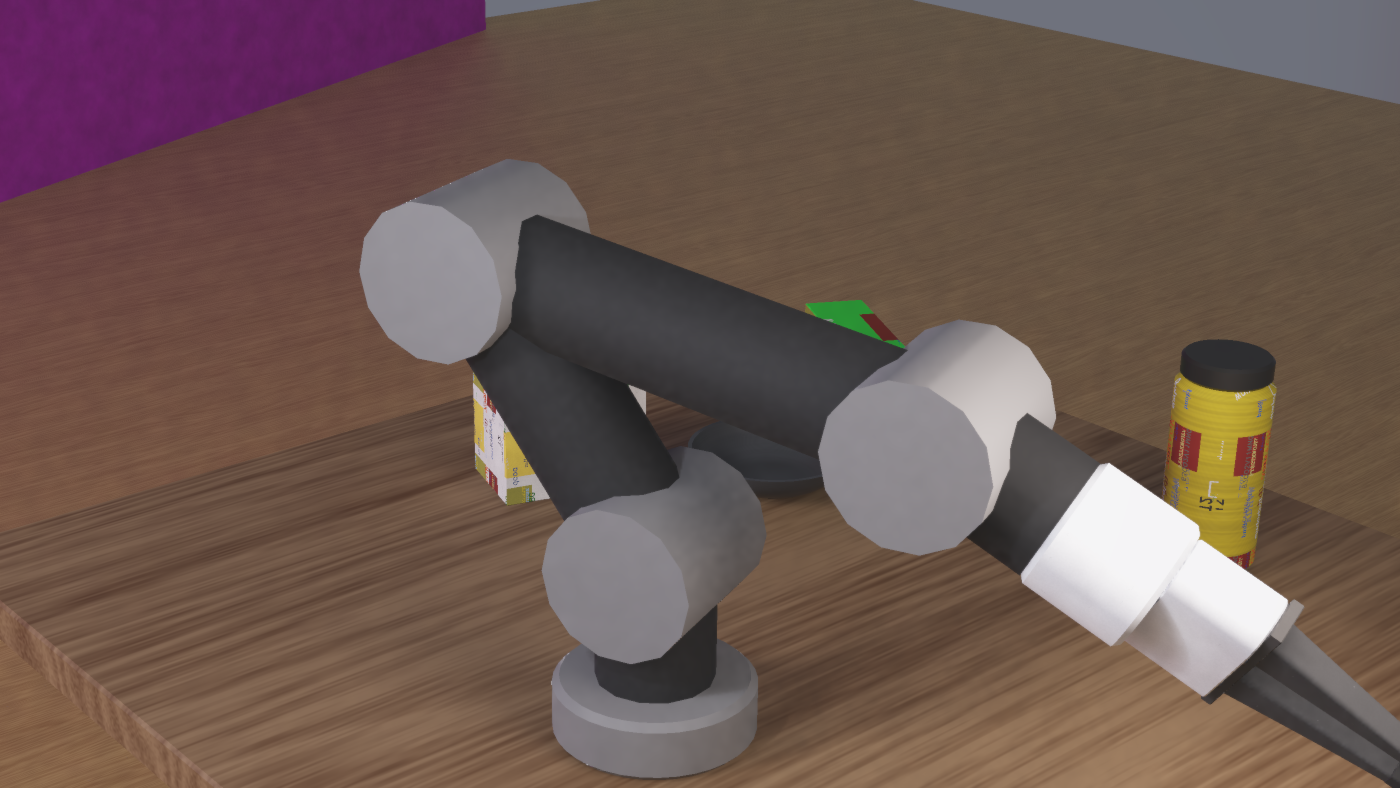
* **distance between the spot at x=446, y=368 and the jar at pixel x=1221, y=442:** 8.7 feet.
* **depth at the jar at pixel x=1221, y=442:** 4.2 feet.
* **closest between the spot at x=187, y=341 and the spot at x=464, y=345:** The spot at x=464, y=345.
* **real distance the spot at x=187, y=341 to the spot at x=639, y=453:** 9.9 feet.
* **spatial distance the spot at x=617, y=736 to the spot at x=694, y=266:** 11.0 feet.
